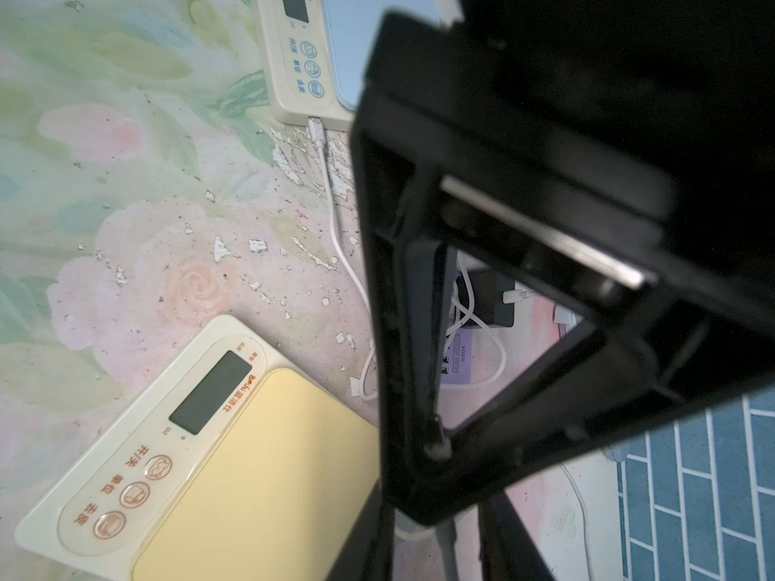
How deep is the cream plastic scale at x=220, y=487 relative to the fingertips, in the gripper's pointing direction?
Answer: 7.0 centimeters
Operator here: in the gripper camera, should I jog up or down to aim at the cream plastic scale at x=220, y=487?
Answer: down
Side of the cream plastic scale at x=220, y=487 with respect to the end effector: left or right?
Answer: left
